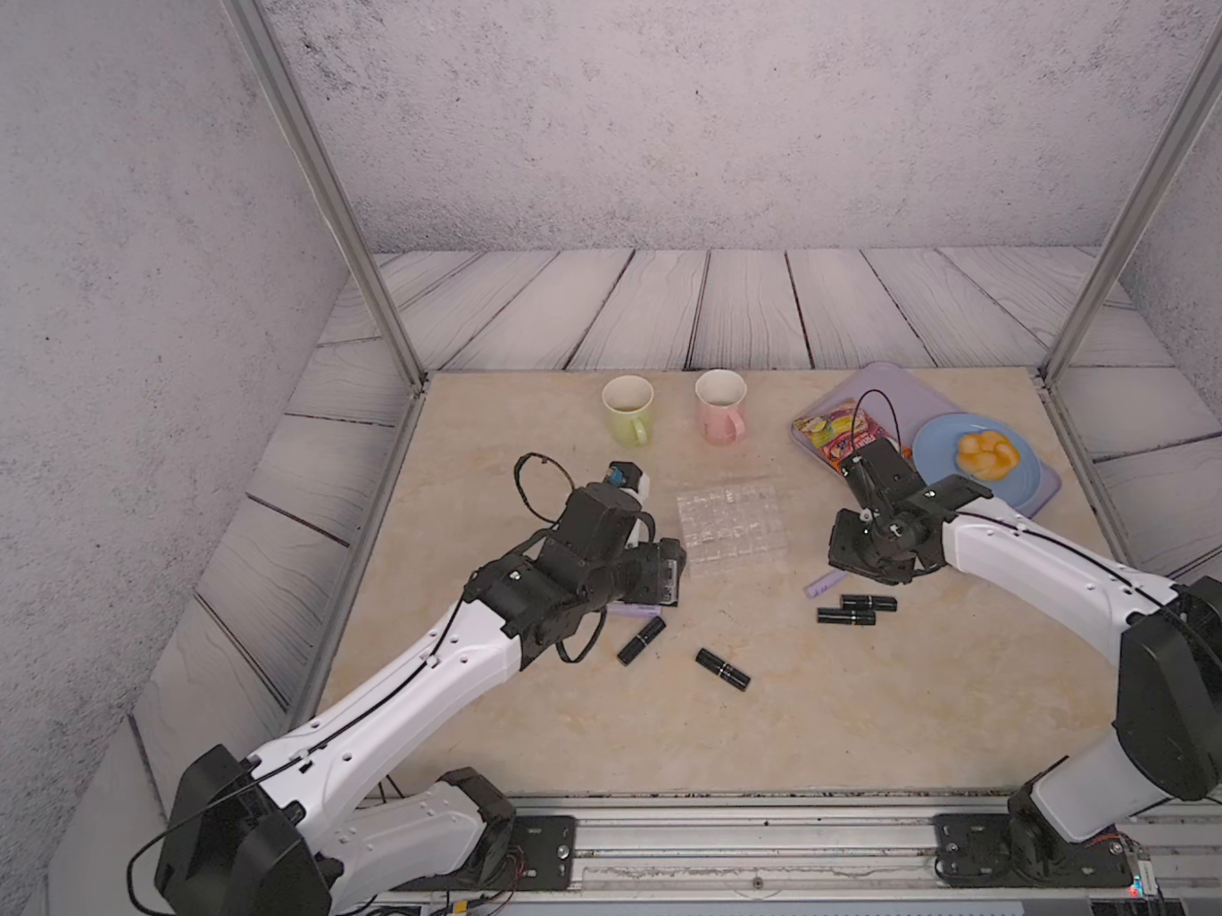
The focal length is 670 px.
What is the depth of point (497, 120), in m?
0.92
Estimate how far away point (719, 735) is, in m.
0.83
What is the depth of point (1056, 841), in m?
0.63
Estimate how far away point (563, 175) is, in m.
0.99
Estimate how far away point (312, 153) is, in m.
0.93
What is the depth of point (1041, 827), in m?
0.65
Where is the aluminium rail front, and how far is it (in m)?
(630, 851), 0.758 m
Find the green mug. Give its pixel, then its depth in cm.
(627, 398), 109.0 cm
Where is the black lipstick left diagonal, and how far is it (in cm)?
(656, 625), 90.8 cm
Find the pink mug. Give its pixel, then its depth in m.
(720, 392), 1.088 m
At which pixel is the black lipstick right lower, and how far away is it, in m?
(828, 614), 0.928 m
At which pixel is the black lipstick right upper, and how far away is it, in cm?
(852, 598), 94.7 cm
